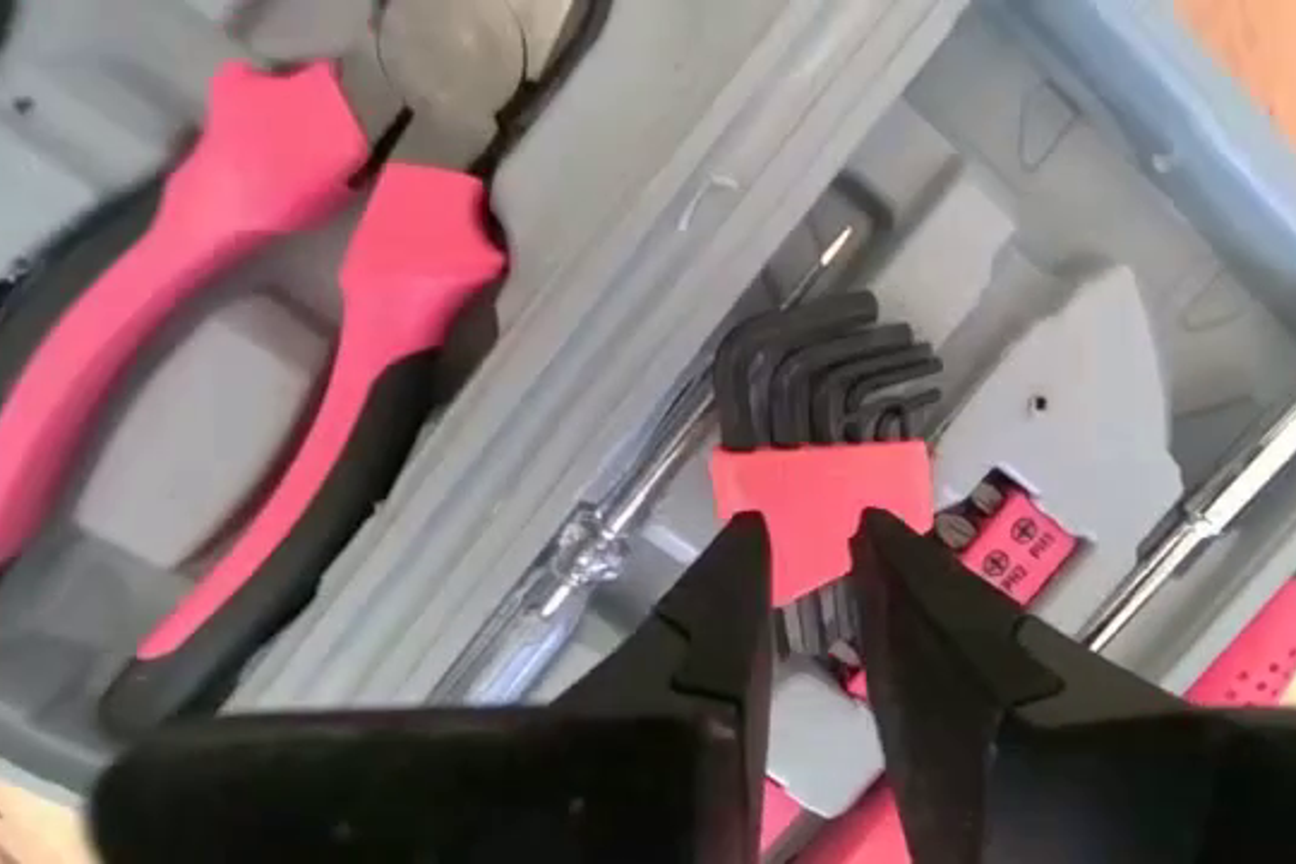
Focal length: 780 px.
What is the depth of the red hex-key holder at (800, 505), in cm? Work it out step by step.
Real span ~ 2.3 cm
Edges: (821, 448), (826, 585)
Span in the image = sqrt((826 - 821)**2 + (585 - 448)**2) = 137 px
Depth = focal length * real span / span in the image = 780 * 2.3 / 137 = 13.1 cm
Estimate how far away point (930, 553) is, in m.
0.094
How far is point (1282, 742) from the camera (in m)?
0.036
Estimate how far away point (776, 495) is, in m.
0.124
